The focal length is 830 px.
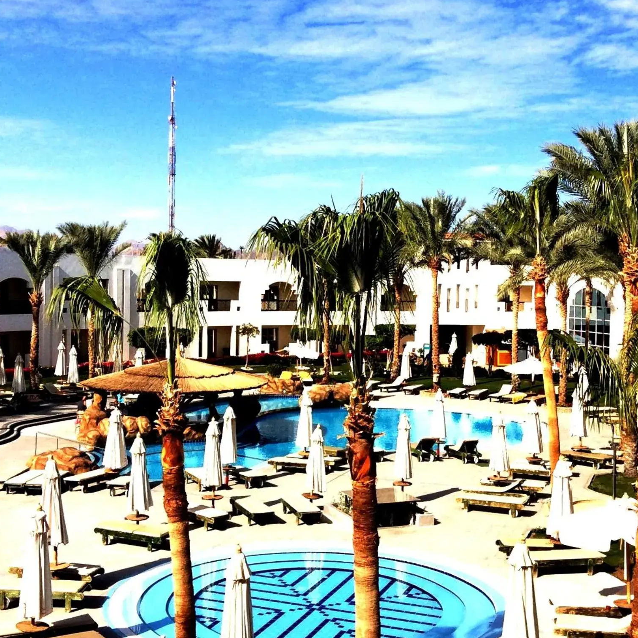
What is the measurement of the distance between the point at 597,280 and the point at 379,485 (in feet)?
85.1

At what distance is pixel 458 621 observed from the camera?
13.1 m

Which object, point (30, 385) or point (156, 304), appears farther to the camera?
point (30, 385)

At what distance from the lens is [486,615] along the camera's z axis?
13.3m

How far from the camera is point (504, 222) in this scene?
20466 mm

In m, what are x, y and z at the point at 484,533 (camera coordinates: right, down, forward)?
(3.46, 4.49, 17.44)

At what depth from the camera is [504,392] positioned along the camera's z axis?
37.5 metres

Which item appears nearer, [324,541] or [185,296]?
[185,296]

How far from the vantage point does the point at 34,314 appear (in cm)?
3803

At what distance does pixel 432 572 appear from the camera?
15147 mm

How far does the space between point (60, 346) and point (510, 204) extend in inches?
989

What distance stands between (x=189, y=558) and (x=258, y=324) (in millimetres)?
43371

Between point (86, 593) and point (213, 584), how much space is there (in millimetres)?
2256

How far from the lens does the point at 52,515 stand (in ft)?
45.8

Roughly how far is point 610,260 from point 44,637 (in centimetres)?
1918

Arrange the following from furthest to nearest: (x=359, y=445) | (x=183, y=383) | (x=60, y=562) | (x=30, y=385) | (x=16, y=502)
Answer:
(x=30, y=385)
(x=183, y=383)
(x=16, y=502)
(x=60, y=562)
(x=359, y=445)

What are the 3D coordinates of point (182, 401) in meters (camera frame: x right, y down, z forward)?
(-1.76, 1.07, 10.60)

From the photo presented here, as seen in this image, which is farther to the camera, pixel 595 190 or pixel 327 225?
pixel 595 190

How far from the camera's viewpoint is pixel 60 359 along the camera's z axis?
125ft

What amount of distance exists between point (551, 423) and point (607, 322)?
2701cm

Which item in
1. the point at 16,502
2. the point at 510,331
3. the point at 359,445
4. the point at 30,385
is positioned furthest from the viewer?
the point at 510,331

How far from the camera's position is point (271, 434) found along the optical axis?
30.7 m

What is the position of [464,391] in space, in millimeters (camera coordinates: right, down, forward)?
(6729, 3340, 38450)
